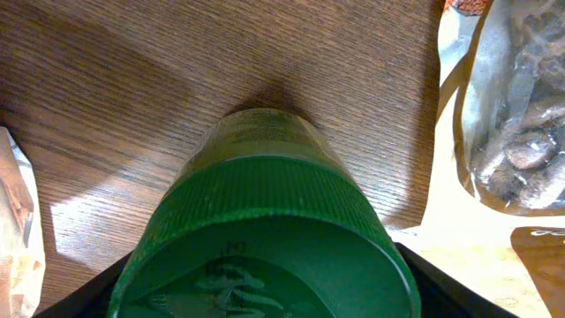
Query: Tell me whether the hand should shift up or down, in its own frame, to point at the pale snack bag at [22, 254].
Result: Down
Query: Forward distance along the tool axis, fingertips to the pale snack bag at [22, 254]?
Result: Roughly 2.9 cm
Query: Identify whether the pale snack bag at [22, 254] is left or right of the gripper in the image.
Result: Left
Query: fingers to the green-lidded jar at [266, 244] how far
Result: Roughly 4.9 cm
